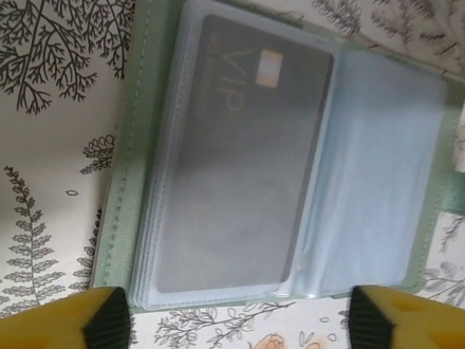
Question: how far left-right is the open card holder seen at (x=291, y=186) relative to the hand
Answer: Maybe 1.9 centimetres to the right.

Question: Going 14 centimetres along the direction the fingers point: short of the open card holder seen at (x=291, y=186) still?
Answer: no

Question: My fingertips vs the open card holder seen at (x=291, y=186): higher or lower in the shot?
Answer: The fingertips are lower in the shot.

